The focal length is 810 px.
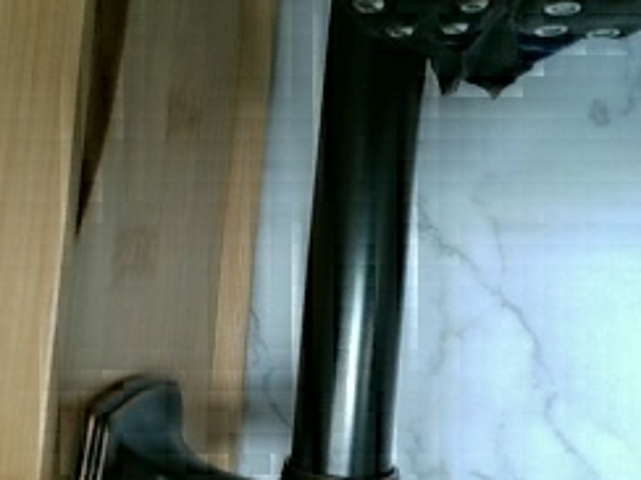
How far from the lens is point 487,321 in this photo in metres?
0.18

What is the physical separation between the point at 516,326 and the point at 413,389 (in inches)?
1.10

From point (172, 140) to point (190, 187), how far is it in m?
0.01

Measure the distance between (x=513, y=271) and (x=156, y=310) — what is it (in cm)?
8.2

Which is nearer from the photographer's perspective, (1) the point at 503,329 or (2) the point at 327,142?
(2) the point at 327,142

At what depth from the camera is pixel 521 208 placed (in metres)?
0.18

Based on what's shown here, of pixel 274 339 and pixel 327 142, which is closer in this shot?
pixel 327 142

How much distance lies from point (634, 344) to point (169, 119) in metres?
0.11

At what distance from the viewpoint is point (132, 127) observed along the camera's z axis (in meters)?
0.12

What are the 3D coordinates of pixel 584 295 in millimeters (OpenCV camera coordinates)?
(58, 12, 180)

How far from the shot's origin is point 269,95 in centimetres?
17.7

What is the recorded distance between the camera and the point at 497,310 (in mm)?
184

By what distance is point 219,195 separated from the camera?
162mm

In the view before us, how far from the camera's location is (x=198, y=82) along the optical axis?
14.0 cm

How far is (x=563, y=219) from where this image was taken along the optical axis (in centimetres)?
17.8

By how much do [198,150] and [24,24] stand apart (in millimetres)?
53

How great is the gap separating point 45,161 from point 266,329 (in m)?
0.10

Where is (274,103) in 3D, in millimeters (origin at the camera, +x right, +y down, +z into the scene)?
(-10, -30, 179)

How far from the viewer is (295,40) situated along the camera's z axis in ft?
0.58

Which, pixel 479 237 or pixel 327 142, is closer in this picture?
pixel 327 142

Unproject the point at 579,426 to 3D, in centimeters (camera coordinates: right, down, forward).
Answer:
(5.8, 4.2, 18.5)
